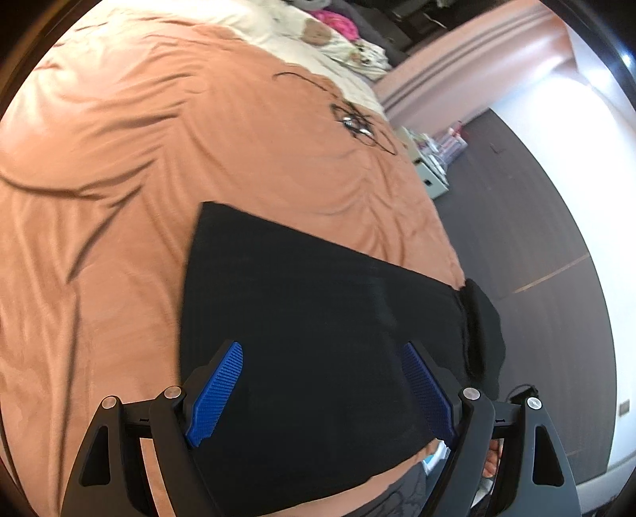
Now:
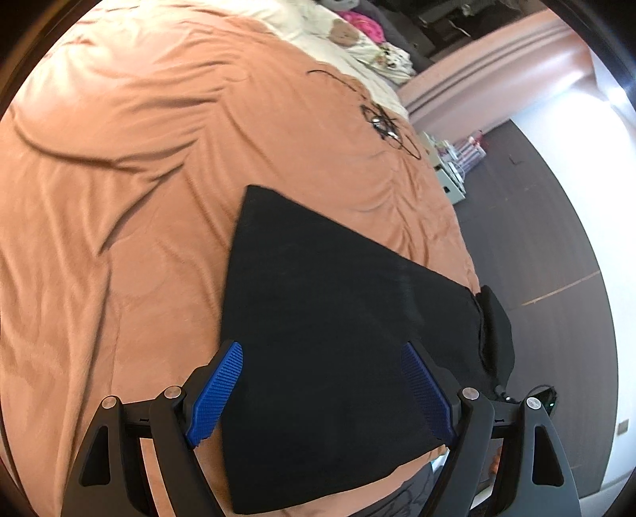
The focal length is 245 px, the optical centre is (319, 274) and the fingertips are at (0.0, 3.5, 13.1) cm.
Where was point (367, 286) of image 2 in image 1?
[332, 292]
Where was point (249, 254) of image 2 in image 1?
[205, 270]
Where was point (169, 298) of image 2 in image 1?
[133, 320]
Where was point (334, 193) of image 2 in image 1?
[298, 198]
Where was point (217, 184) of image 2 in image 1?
[174, 202]
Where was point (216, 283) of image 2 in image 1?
[175, 302]
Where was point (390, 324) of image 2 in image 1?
[359, 329]
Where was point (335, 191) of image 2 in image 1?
[299, 196]
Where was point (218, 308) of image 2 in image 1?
[177, 327]
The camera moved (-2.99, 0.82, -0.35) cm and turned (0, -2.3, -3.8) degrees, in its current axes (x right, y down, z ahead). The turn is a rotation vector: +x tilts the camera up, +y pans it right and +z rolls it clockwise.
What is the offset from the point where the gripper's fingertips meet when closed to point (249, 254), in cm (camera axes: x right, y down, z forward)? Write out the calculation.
Same point in image 1: (205, 270)
Lens distortion: too large to triangulate
Depth ~ 20.1 cm
Right of the camera ~ -5.9 cm
Down from the camera ~ -1.7 cm
From the fingertips = (right, down, depth) - fingertips = (-5.9, -1.7, 20.1) - (0.0, 3.5, 13.1) = (-5.9, -5.2, 7.0) cm
Is that point where the fingertips would close? no
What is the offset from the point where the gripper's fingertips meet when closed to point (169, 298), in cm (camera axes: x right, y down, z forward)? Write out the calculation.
Same point in image 1: (133, 320)
Lens distortion: too large to triangulate
Depth ~ 15.5 cm
Right of the camera ~ -11.0 cm
Down from the camera ~ 1.8 cm
From the fingertips = (right, down, depth) - fingertips = (-11.0, 1.8, 15.5) - (0.0, 3.5, 13.1) = (-11.0, -1.7, 2.4) cm
Is that point where the fingertips would close? no
